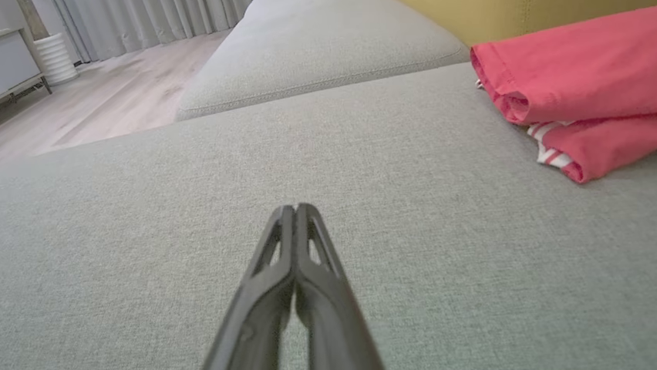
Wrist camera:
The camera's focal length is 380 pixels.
Q: From the camera, how far is the point at [170, 57]? Tell me briefly.
A: Estimated at 2.836 m.
Q: Tell me how far into the scene the point at [485, 72] sits, measured from the camera. Tell me briefly.
A: Estimated at 0.331 m.
Q: Taking depth into account, what's the distance between the point at [170, 57] and the point at [109, 40]? Tell me briefly.
A: Roughly 1.157 m.
